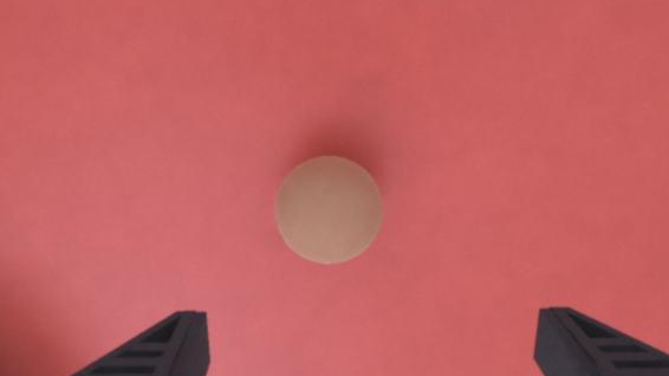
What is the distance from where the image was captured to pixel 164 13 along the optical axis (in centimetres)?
19.8

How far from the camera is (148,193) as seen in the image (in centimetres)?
22.1

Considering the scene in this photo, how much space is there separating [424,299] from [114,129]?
14.7 centimetres

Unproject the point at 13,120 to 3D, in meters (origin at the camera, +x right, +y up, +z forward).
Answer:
(-0.127, 0.027, 0.211)

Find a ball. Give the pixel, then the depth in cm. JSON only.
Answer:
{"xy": [329, 209], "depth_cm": 18.1}

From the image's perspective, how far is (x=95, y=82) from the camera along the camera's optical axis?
20.6 cm

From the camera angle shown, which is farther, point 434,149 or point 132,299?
point 132,299

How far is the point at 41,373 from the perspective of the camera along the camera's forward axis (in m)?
0.249

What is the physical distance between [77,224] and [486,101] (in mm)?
174

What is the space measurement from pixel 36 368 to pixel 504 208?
222 millimetres

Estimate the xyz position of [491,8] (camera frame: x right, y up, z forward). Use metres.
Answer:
(0.057, 0.065, 0.197)

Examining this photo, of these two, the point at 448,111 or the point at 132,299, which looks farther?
the point at 132,299

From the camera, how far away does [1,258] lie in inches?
9.08

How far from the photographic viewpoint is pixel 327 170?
18.7cm

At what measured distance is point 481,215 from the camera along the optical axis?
0.222m

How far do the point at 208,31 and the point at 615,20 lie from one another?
149 mm

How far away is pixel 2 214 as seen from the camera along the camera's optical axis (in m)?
0.224
